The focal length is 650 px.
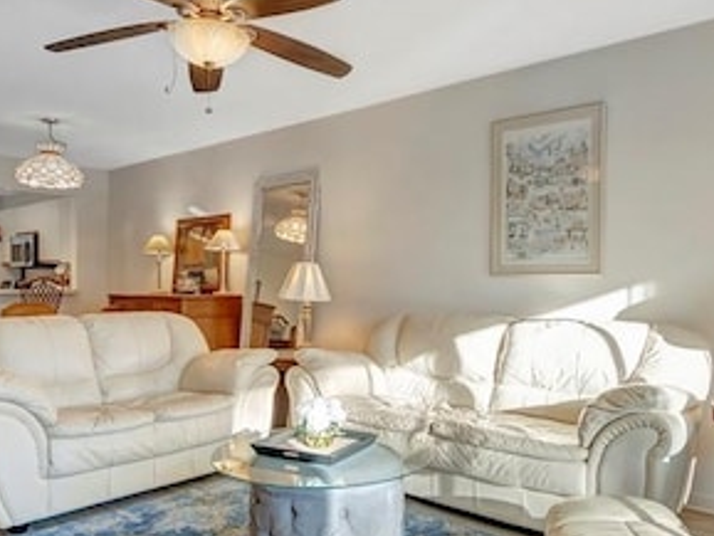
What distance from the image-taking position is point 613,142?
3.62 meters

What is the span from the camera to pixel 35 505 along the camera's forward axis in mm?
2988

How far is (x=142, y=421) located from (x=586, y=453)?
2170 millimetres

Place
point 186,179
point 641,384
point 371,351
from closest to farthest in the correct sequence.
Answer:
point 641,384
point 371,351
point 186,179

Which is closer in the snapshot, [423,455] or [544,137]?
[423,455]

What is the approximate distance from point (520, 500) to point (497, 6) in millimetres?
2314

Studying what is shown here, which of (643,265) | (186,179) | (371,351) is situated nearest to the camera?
(643,265)

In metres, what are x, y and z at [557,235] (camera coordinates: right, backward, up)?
(1.20, -3.82, 0.19)

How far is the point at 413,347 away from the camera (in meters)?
3.98

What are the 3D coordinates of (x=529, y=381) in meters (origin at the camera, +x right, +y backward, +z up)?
(0.95, -3.50, -0.62)

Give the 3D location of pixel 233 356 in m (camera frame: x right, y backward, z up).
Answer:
(-0.76, -4.05, -0.56)

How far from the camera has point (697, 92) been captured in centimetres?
332

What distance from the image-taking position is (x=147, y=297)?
240 inches

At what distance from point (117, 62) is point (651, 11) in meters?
2.99

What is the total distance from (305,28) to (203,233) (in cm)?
336

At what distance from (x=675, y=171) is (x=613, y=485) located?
1684 millimetres

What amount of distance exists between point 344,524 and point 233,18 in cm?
191

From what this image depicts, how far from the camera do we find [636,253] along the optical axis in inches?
139

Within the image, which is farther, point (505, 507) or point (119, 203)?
point (119, 203)

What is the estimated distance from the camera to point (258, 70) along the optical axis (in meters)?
4.11

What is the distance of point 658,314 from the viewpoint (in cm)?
344

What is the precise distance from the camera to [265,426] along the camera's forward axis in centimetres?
410

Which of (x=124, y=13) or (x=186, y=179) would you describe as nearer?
(x=124, y=13)
